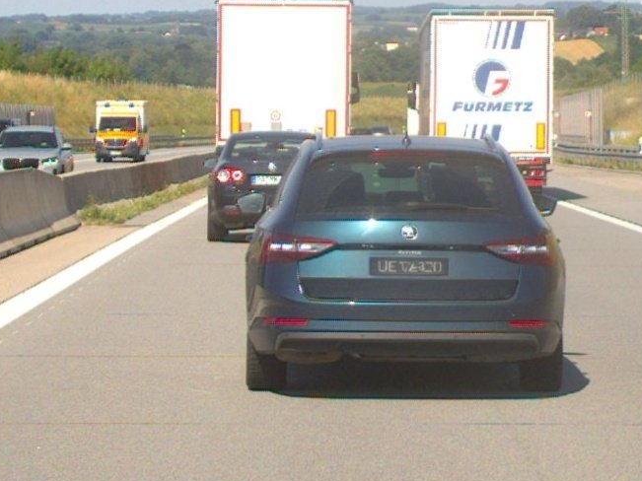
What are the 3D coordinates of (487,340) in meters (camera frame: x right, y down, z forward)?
(0.83, 0.50, 16.85)

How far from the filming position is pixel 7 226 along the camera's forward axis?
38.9m

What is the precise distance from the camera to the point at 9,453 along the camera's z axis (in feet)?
51.5

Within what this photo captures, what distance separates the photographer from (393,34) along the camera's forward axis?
6241 centimetres

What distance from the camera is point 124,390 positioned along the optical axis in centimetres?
1916

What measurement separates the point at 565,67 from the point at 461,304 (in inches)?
2065

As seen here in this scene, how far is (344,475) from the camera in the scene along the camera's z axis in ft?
48.5

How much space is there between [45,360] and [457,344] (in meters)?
5.61

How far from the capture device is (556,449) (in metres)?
16.0

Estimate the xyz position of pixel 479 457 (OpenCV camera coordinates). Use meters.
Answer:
(0.74, 1.00, 15.70)

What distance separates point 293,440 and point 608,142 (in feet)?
173

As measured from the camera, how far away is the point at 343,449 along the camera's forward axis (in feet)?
52.0

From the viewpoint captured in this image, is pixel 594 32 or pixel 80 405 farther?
pixel 594 32

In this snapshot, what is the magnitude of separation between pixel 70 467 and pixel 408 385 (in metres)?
5.07

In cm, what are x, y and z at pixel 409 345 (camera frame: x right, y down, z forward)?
(44, 52, 1688)

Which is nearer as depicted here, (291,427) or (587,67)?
(291,427)

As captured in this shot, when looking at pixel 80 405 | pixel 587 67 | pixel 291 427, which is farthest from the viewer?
pixel 587 67

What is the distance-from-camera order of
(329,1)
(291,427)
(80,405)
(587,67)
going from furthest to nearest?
(587,67) > (329,1) > (80,405) > (291,427)

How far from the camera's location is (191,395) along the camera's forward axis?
62.7 feet

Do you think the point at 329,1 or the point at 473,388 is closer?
the point at 473,388

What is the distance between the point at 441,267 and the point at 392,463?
1.99 meters

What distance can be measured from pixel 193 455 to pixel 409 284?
5.24 ft

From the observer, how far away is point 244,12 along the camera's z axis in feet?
205
